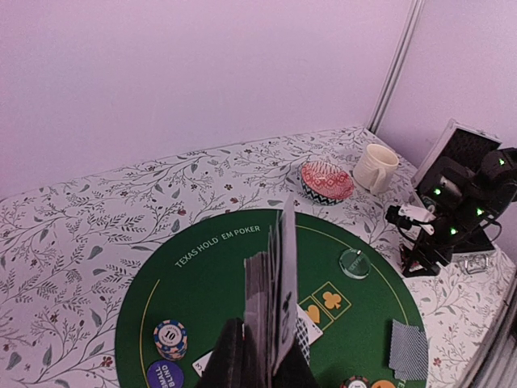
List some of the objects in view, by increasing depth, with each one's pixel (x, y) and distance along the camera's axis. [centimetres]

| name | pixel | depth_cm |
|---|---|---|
| poker chip | [161, 373] | 27.7 |
| poker chip | [170, 336] | 28.3 |
| green poker mat | [195, 279] | 39.4 |
| clear glass | [354, 263] | 45.5 |
| white mug | [376, 168] | 59.4 |
| red patterned bowl | [326, 183] | 59.9 |

